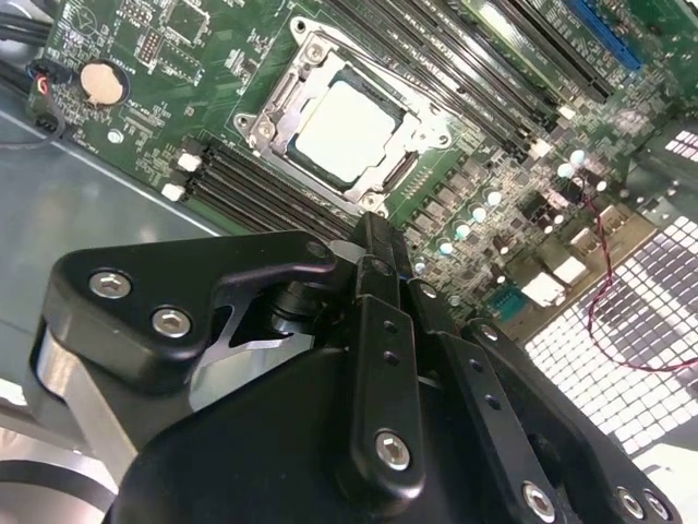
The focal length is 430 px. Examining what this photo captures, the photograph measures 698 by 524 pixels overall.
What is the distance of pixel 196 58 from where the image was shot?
0.710 ft

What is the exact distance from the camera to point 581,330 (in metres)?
0.245

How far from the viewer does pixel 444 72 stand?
222 millimetres

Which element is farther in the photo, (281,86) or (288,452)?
(281,86)

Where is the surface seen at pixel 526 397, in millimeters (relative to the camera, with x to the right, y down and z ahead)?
(42, 32, 100)

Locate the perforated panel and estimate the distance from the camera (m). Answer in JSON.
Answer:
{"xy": [654, 372], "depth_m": 0.199}

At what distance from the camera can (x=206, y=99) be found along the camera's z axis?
0.744ft

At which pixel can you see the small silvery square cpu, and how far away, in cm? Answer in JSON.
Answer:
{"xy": [347, 130], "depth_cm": 22.9}

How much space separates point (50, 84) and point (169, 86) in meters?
0.054

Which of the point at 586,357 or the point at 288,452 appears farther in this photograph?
the point at 586,357

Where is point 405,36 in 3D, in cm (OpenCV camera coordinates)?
(2.9, -11.0, 21.2)

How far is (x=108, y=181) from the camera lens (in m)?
0.238

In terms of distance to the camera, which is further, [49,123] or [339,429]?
[49,123]

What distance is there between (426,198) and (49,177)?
211 mm

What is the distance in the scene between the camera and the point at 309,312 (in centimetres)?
11.0

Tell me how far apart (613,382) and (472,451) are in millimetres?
182

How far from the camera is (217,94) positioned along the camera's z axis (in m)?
0.226

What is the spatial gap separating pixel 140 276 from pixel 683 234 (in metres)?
0.258

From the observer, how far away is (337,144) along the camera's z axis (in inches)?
9.19
